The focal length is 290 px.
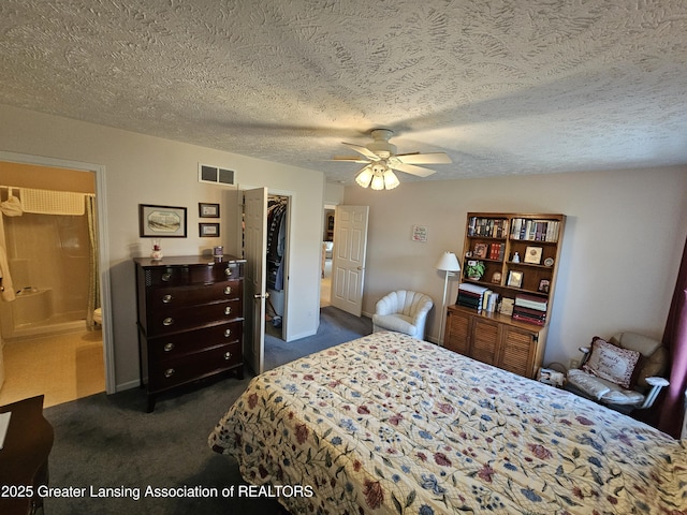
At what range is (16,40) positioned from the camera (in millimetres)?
1146

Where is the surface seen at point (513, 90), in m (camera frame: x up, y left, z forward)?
(0.78, -0.80, 1.35)

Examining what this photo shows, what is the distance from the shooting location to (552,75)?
47.0 inches

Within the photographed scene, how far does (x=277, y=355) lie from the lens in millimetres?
3549

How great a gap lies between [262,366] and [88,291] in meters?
3.10

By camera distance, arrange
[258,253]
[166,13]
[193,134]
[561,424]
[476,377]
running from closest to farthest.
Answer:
[166,13] < [561,424] < [476,377] < [193,134] < [258,253]

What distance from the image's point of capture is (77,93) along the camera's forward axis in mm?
1689

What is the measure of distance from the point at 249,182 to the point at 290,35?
94.7 inches

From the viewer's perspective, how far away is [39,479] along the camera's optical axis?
3.52 ft

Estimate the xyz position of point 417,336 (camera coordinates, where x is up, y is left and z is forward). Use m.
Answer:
(-1.05, -0.97, 3.81)

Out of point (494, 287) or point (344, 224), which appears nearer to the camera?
point (494, 287)

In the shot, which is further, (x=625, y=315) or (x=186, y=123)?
(x=625, y=315)

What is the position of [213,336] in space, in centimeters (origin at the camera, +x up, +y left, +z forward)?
(-75, 123, 272)

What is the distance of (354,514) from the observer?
1.17 metres

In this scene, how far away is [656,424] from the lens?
2439 mm

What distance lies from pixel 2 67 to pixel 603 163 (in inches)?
165

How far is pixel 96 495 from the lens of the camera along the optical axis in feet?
5.65

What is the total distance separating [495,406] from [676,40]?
1.78 meters

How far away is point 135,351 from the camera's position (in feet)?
9.05

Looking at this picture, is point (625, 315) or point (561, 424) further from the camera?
point (625, 315)

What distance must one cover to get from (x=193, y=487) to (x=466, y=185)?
4.08 metres

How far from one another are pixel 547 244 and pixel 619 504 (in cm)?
263

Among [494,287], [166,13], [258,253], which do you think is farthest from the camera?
[494,287]
